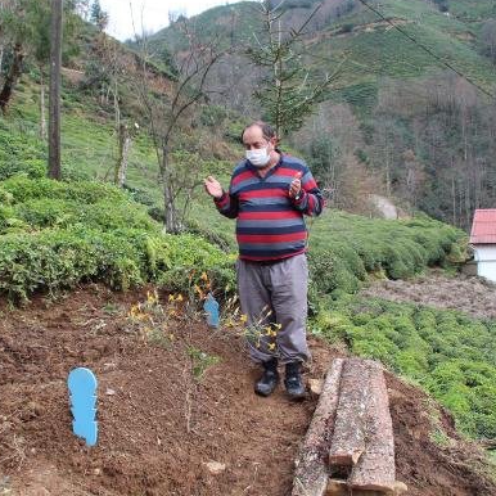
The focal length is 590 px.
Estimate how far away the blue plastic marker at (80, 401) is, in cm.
261.7
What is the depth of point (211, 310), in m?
4.65
